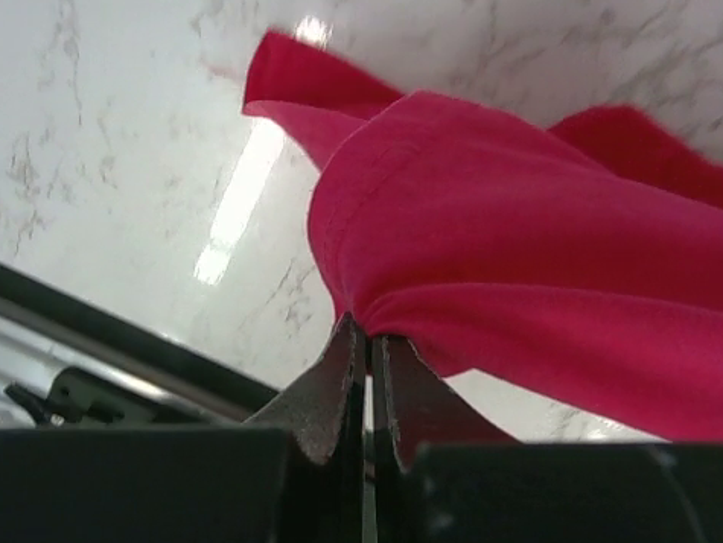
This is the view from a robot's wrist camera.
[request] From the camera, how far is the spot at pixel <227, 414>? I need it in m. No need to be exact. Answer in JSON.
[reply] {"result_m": 0.43}
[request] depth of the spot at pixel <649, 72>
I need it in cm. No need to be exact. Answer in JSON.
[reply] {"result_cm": 33}
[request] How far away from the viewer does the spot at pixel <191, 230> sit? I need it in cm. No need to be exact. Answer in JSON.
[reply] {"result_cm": 38}
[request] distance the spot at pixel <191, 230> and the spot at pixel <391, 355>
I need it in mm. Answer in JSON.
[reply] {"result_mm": 294}
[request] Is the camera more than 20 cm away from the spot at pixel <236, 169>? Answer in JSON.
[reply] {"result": true}
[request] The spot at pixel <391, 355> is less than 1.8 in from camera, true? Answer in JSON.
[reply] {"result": false}
